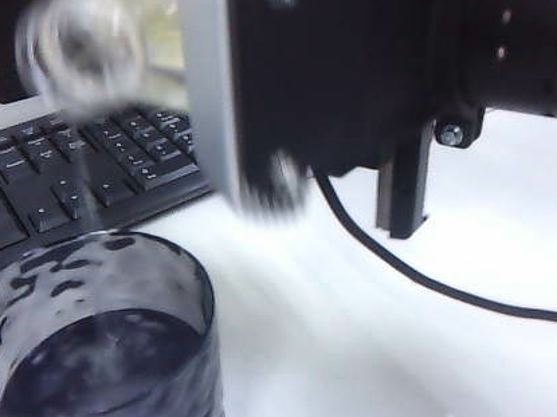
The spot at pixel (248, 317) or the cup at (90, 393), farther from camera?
spot at pixel (248, 317)
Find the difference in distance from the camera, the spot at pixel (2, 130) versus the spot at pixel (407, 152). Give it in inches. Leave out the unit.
7.9
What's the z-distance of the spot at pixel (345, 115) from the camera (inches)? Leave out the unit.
5.4
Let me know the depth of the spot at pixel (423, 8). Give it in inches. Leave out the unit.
6.2
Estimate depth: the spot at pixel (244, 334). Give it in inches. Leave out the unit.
11.9
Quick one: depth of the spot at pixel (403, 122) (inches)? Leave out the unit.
6.4
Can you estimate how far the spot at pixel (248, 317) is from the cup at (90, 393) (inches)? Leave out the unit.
3.8
